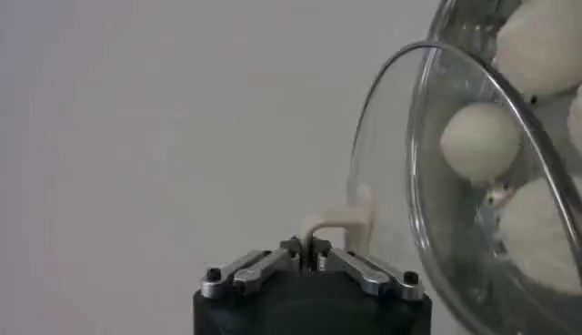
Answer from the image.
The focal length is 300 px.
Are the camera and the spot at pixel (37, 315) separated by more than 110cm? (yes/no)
No
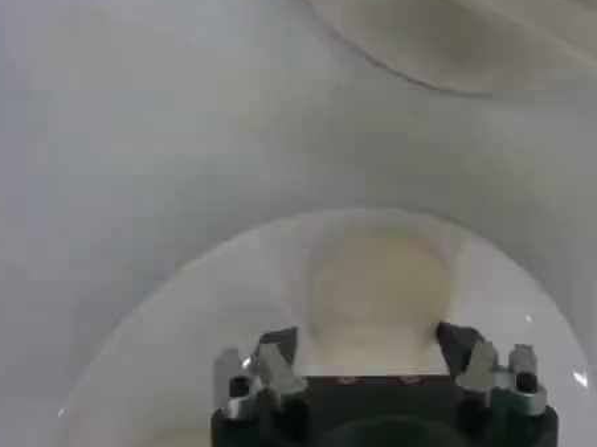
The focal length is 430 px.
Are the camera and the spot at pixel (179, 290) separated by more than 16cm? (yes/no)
Yes
